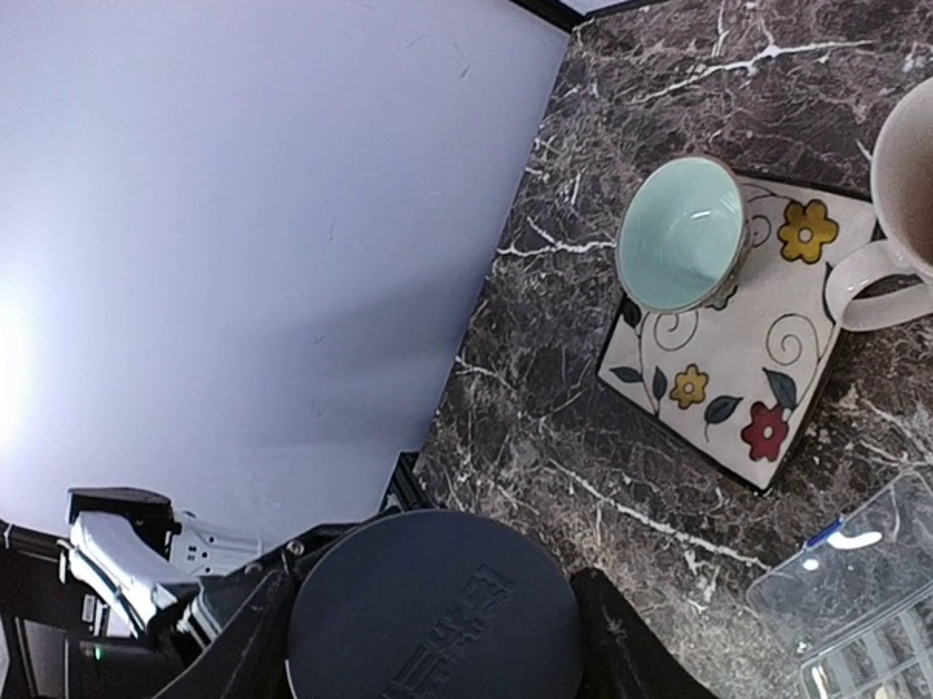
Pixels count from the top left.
Operator: From the wrist camera view, is the flowered tile on the gripper's left side?
Robot: No
Operator: How far ahead, along the approach direction, is the flowered tile from the gripper fingers? Give it in mm.
Robot: About 234 mm along the axis.
